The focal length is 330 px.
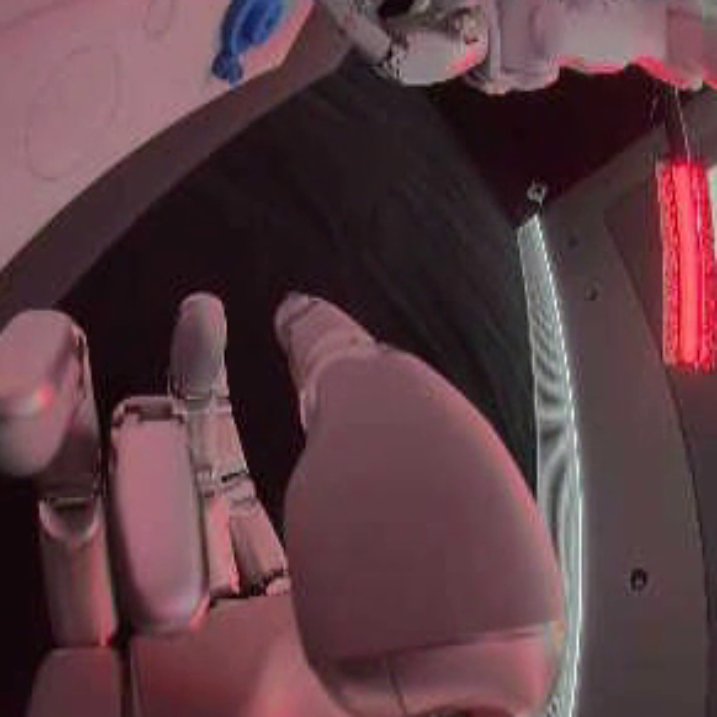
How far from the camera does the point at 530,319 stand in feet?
8.317

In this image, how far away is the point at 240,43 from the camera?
20.1 cm

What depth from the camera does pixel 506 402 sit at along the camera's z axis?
1783 mm

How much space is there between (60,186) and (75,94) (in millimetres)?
49

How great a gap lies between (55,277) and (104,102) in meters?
0.130

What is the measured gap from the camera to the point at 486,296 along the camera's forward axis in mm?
1949

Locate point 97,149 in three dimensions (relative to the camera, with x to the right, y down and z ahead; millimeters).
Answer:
(-149, -106, 144)

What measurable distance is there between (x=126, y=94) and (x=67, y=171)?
50 millimetres

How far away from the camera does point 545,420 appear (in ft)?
6.682

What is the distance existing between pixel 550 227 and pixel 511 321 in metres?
1.235

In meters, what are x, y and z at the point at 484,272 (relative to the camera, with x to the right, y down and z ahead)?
(0.796, -0.438, 2.025)

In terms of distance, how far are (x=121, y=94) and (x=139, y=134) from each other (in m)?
0.047

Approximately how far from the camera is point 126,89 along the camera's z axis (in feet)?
0.452

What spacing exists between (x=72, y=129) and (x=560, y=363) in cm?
255.9

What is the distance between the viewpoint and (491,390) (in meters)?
1.672

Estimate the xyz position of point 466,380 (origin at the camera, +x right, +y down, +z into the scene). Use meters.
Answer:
(0.495, 0.074, 1.484)

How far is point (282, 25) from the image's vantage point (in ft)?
0.865

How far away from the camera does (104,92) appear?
0.397ft
